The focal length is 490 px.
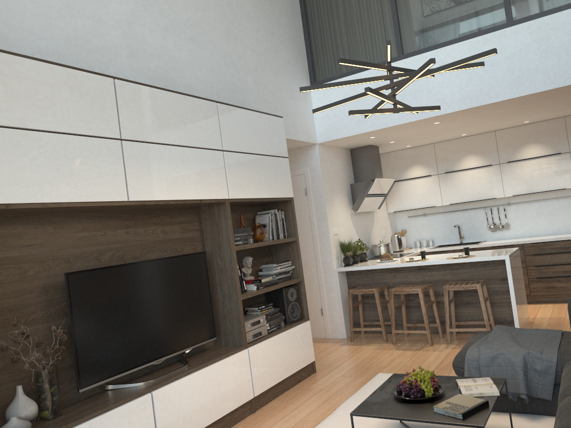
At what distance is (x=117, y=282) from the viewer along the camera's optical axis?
3166 mm

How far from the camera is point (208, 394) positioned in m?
3.45

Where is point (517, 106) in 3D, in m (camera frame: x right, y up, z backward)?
(2.53, 1.17, -5.39)

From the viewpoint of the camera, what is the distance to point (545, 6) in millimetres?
4771

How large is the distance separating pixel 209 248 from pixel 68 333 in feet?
4.37

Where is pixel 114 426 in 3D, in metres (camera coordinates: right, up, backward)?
(-0.97, -1.19, -2.78)

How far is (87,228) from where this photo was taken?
3.19m

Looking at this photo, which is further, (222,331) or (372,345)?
(372,345)

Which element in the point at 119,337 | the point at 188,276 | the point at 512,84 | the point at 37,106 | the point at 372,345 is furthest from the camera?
the point at 372,345

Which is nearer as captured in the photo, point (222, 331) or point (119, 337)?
point (119, 337)

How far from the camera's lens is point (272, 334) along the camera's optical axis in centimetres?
422

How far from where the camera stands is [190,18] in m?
4.35

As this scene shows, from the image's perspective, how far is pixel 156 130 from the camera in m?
3.35

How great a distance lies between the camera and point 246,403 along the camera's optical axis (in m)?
3.81

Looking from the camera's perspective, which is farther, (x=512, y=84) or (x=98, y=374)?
(x=512, y=84)

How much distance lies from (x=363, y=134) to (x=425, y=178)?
6.72ft

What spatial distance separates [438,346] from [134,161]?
362 centimetres

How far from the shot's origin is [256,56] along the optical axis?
17.0 ft

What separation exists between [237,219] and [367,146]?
2904 millimetres

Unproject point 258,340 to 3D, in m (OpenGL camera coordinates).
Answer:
(-0.22, -1.03, -4.04)

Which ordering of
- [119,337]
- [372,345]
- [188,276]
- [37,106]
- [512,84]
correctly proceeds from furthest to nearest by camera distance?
[372,345] > [512,84] > [188,276] > [119,337] > [37,106]

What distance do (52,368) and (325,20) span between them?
4.93 meters

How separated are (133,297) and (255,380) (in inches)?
49.8
